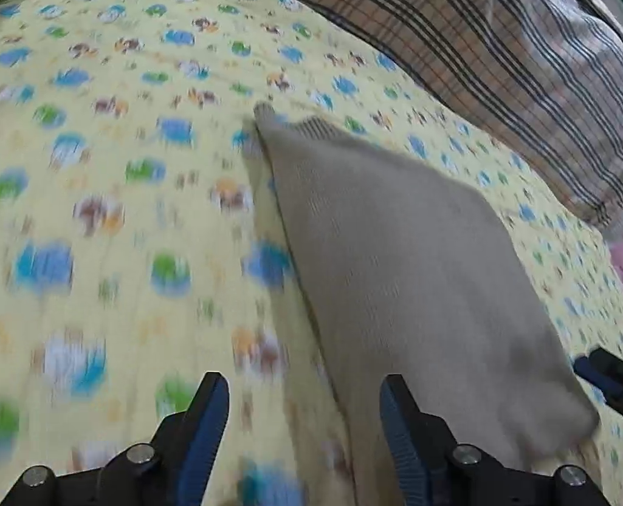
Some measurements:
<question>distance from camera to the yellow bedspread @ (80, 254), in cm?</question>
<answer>I'd estimate 17.6 cm.</answer>
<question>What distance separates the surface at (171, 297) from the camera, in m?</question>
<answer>Roughly 0.191 m.</answer>
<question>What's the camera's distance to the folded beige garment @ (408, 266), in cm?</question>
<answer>It's roughly 22.1 cm from the lens.</answer>
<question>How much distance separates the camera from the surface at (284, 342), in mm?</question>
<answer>It's about 211 mm away.</answer>
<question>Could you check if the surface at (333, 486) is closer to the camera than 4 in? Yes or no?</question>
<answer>no</answer>
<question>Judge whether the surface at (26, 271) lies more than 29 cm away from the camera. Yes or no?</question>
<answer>no</answer>
